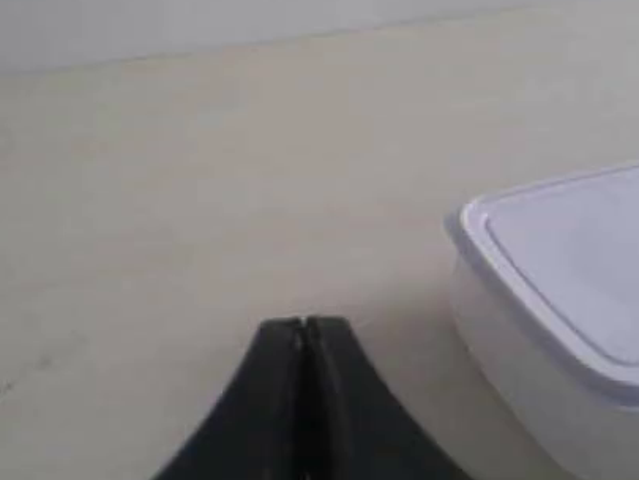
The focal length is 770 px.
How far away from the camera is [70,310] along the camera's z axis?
0.410 metres

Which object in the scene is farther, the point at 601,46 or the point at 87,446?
the point at 601,46

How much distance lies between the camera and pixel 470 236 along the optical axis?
1.177 feet

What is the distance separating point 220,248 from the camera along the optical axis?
0.453 m

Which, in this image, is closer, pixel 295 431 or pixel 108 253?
pixel 295 431

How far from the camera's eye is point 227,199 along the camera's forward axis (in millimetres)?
494

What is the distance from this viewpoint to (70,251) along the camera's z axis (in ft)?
1.474

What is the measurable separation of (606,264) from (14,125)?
431 millimetres

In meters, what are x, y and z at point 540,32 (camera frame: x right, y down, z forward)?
(0.207, -0.195, 0.723)

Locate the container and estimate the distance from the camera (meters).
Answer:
(638,300), 0.327 meters

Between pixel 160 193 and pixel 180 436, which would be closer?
pixel 180 436

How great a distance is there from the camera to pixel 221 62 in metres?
0.668

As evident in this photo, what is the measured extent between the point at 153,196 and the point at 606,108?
35.0cm

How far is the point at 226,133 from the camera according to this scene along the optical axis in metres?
0.564

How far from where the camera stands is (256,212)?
48.3cm

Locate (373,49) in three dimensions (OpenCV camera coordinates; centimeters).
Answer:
(4.9, -17.2, 69.1)

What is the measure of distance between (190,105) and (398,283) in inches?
10.20

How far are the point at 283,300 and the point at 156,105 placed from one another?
0.254 meters
